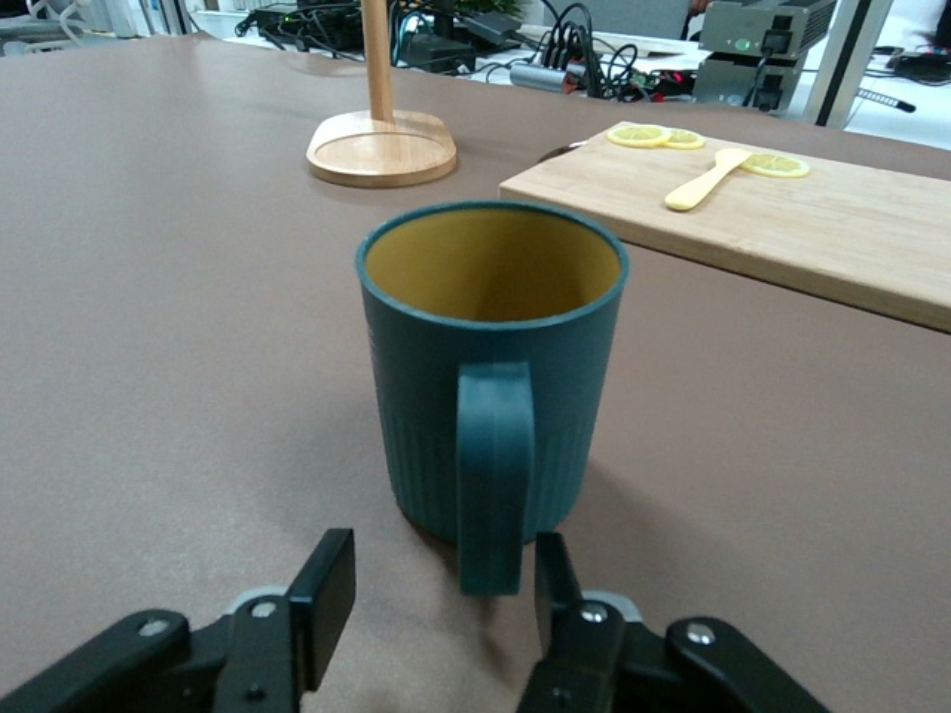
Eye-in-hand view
The handle seen at (497, 412) and the teal cup: which of them is farther from the lens? Answer in a sentence.
Answer: The teal cup is the more distant one.
Can the hand, opened 2.7 cm, get around the handle seen at (497, 412)? Answer yes or no.
Answer: yes
